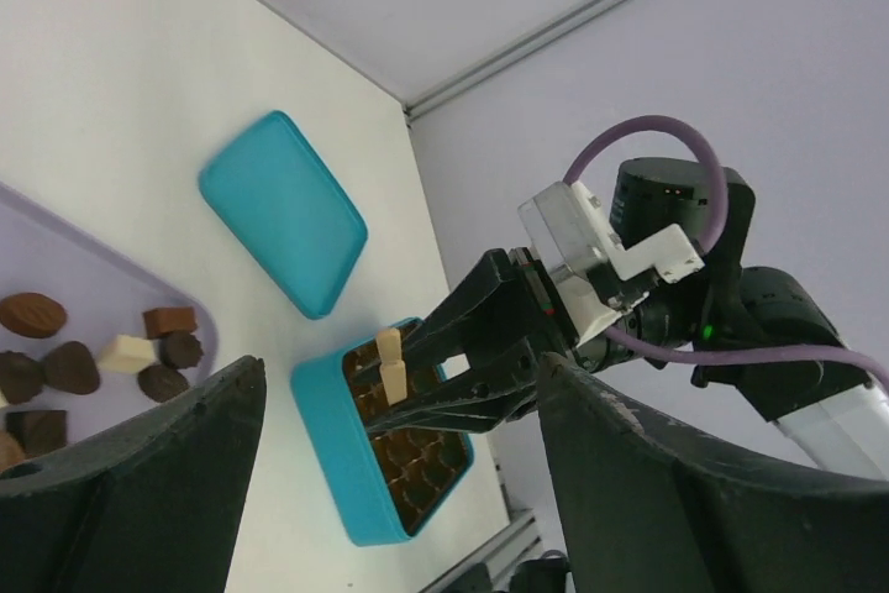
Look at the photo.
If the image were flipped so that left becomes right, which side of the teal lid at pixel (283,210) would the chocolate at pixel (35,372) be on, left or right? Right
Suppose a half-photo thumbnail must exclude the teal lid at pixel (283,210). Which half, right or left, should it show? Right
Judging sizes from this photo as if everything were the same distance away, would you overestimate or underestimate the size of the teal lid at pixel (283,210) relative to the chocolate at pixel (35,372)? Underestimate
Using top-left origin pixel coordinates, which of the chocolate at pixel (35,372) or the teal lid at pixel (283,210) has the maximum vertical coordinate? The chocolate
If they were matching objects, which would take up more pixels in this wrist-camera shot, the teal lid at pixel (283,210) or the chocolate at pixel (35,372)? The chocolate
